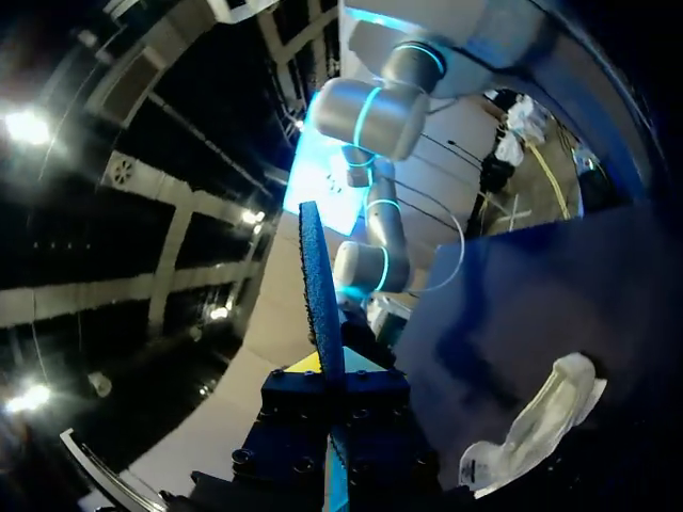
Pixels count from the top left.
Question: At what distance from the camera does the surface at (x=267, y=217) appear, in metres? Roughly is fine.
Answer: 6.78

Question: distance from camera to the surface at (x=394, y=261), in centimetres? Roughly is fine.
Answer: 48

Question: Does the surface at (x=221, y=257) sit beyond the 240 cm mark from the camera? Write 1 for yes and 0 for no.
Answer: 1

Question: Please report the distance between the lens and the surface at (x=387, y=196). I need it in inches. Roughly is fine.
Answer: 23

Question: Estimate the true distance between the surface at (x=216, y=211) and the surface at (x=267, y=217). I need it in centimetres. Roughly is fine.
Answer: 216

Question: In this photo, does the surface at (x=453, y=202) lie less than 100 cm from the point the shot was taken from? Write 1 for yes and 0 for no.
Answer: 0

